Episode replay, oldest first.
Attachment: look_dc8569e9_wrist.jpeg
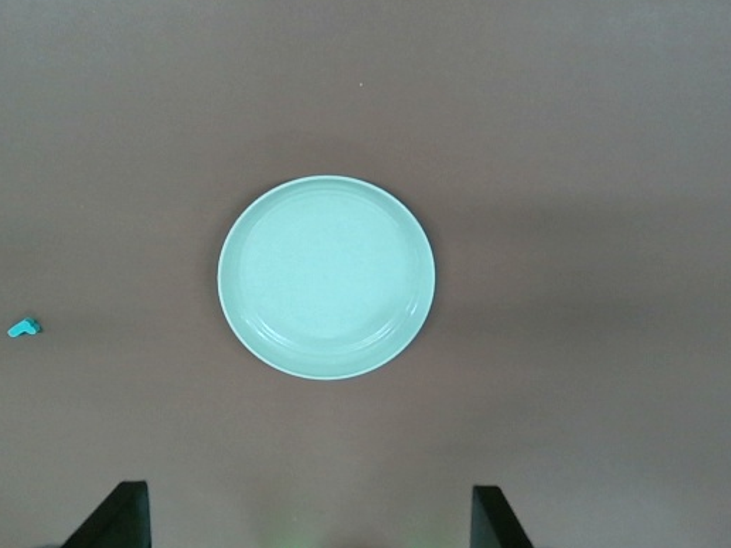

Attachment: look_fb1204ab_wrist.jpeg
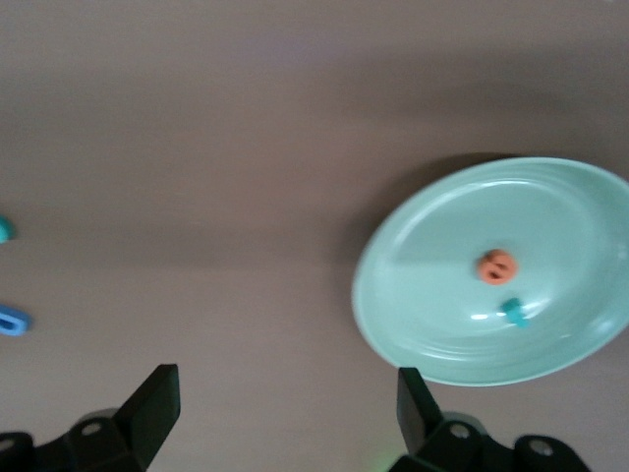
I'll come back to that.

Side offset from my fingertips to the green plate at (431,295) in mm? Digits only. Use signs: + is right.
101

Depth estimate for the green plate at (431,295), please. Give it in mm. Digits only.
293

